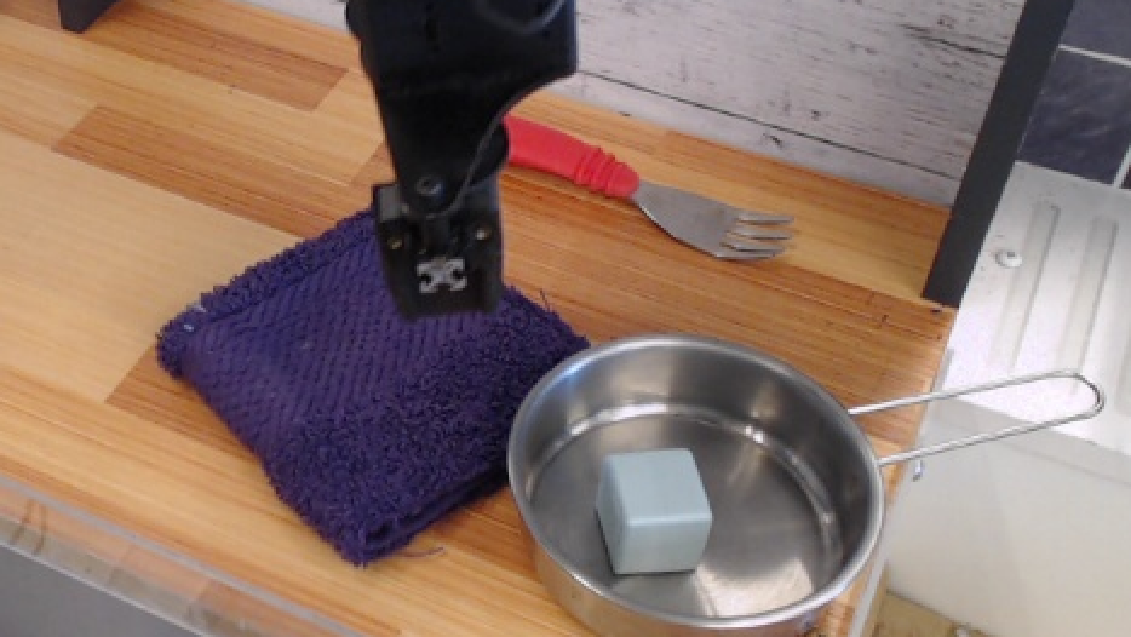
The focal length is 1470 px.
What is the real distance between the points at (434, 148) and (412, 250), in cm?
2.8
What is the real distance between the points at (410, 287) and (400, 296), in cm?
0.3
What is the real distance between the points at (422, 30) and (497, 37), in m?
0.017
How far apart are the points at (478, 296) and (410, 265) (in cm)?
3.2
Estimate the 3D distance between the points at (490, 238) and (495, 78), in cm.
3.6
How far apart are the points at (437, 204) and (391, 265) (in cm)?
3.4
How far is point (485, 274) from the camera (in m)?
0.358
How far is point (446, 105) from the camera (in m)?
0.325
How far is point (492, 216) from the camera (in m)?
0.328
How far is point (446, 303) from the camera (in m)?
0.368
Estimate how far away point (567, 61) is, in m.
0.329
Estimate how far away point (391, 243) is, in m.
0.333
